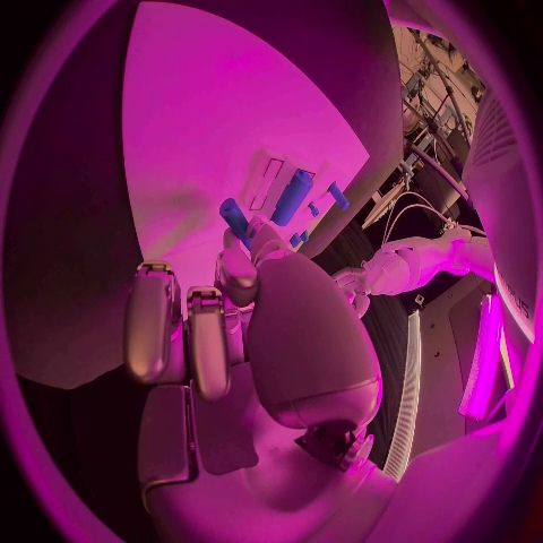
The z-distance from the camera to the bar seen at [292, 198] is 164 millimetres.
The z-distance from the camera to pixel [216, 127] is 85 millimetres.
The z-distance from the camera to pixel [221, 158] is 106 millimetres.
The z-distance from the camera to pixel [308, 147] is 151 millimetres.
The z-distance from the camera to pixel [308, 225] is 341 millimetres.
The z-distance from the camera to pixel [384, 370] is 1301 millimetres.
